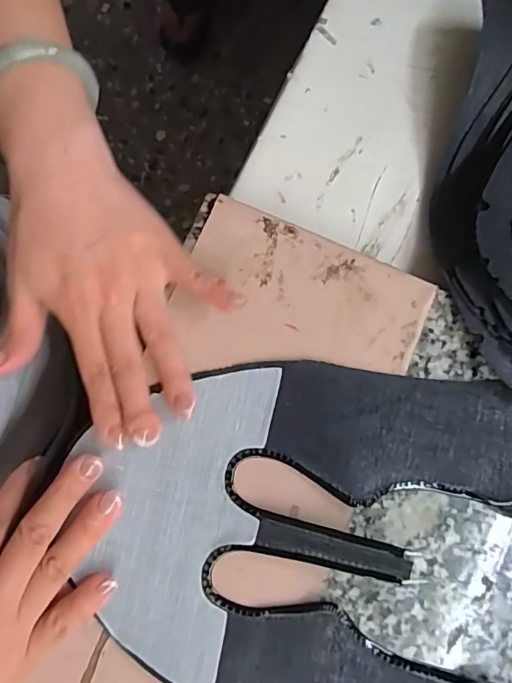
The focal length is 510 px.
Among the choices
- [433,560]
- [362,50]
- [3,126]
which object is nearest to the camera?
[3,126]

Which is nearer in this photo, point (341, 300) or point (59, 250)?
point (59, 250)

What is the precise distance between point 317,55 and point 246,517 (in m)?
0.318

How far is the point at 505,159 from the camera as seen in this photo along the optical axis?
1.086 feet

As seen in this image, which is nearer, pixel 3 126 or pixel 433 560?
pixel 3 126

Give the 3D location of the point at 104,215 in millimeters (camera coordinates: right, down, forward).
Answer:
(-83, -69, 271)

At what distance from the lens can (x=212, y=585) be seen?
0.925 feet

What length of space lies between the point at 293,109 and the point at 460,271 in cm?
15.8

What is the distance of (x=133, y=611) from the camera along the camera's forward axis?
274mm

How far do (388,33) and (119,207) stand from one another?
0.249 metres

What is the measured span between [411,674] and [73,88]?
0.368 meters

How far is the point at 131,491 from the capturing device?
28.4cm

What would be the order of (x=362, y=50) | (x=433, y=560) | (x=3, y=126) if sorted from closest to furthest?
(x=3, y=126), (x=433, y=560), (x=362, y=50)

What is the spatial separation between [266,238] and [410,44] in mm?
195

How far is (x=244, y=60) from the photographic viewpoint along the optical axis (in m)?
1.142

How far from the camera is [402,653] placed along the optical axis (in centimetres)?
29.1

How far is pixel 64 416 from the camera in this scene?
36.9 cm

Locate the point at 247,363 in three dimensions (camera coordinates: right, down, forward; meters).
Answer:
(-0.006, 0.012, 0.303)

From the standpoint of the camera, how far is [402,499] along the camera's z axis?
0.994 feet

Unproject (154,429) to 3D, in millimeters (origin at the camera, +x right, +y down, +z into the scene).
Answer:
(-57, 48, 279)

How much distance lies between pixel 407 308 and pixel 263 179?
0.420 ft

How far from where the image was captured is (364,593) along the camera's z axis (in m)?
0.294
